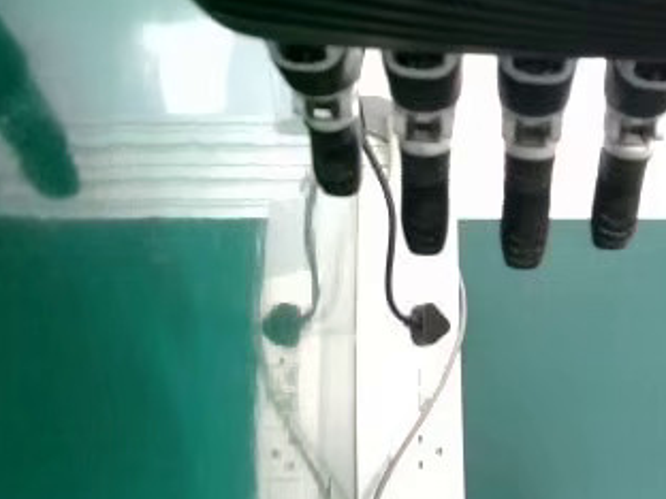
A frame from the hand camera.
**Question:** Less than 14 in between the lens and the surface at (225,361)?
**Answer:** yep

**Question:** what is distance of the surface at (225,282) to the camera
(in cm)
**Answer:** 28.5 cm

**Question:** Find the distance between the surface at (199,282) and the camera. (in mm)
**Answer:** 252 mm

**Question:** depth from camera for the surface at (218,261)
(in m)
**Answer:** 0.277 m

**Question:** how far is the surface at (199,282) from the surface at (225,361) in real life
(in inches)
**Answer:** 1.6 in

